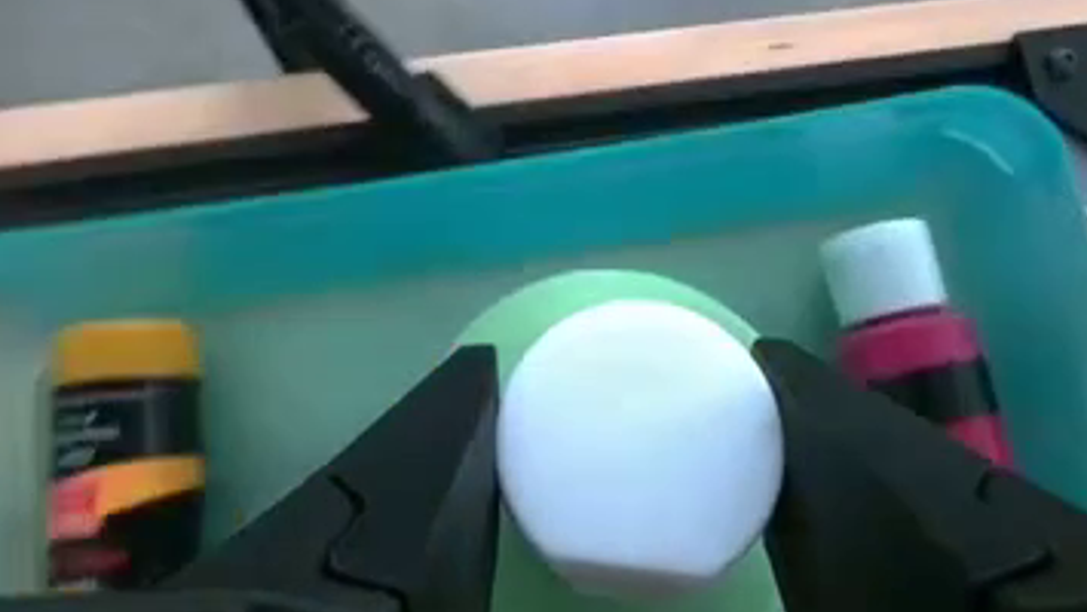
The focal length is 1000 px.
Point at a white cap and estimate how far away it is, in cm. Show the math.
Pixel: (880, 258)
Edges: (829, 282), (936, 257)
Span in the image = √((936 − 829)² + (282 − 257)²) = 110 px
Real span ≈ 2.5 cm
Depth = focal length × real span ÷ span in the image = 1000 × 2.5 ÷ 110 = 22.7 cm
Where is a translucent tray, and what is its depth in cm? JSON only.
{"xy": [329, 283], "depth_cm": 26.3}
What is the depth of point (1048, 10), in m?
0.29
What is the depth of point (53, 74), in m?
1.20
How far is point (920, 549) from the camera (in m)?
0.07
